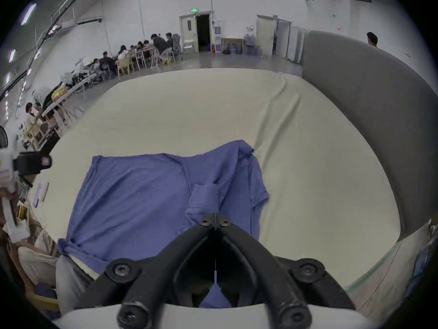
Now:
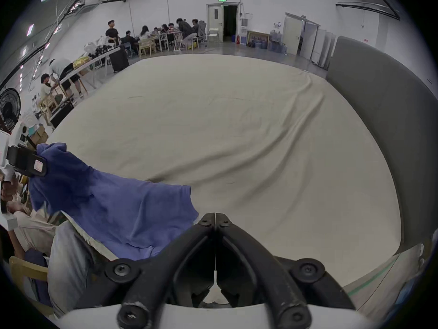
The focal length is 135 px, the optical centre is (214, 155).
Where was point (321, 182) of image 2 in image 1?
[300, 192]
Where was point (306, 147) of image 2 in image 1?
[281, 158]
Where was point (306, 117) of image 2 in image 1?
[281, 124]
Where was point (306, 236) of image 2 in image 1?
[287, 251]
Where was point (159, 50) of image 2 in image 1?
[137, 68]
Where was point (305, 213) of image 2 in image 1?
[284, 228]
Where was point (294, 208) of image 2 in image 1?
[271, 225]
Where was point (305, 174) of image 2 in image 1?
[282, 187]
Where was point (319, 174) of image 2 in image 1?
[298, 184]
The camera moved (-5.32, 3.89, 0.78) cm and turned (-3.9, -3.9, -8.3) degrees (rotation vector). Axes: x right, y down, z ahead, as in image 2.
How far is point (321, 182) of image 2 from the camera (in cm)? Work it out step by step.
In image 1: (300, 192)
Lens distortion: too large to triangulate
Depth by eye ≈ 28.1 cm
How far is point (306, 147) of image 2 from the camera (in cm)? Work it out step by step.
In image 1: (281, 158)
Lens distortion: too large to triangulate
Depth by eye ≈ 34.9 cm
